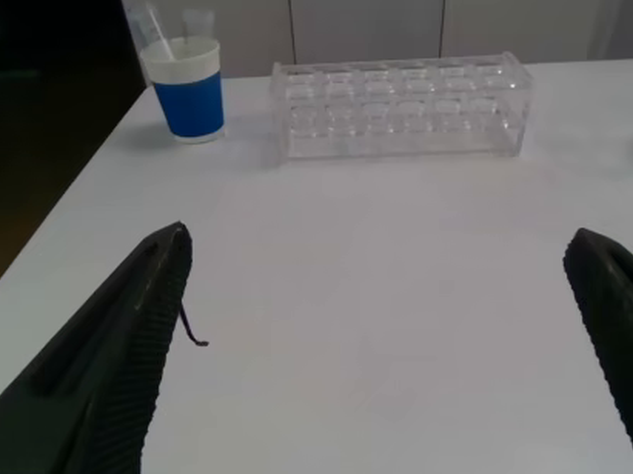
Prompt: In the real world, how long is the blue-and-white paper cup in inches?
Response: Taking its longest dimension, the blue-and-white paper cup measures about 4.0 inches.

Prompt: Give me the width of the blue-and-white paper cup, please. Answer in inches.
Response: In reality, the blue-and-white paper cup is 2.5 inches wide.

